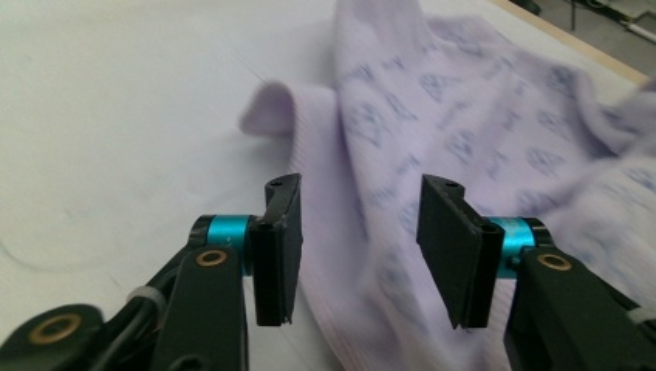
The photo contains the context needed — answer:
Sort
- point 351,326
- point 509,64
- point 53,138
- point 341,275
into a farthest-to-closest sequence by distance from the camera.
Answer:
point 509,64, point 53,138, point 341,275, point 351,326

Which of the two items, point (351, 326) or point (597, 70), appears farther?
point (597, 70)

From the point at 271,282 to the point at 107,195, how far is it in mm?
111

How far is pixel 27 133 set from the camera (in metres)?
0.15

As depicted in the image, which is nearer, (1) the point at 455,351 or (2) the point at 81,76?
(1) the point at 455,351

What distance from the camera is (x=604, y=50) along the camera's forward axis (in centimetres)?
211.9

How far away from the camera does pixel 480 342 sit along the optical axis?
116mm

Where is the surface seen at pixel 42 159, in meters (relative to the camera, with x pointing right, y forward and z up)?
(-0.127, 0.149, 0.011)

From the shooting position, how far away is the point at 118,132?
0.17 m

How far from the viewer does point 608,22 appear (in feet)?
8.08

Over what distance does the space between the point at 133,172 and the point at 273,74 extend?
108 mm

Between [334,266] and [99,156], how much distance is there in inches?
4.74

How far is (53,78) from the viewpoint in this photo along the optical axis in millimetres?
180

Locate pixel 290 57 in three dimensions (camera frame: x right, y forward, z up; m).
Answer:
(-0.027, 0.236, 0.090)

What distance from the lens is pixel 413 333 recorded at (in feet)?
0.35

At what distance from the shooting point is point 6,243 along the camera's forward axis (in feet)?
0.41
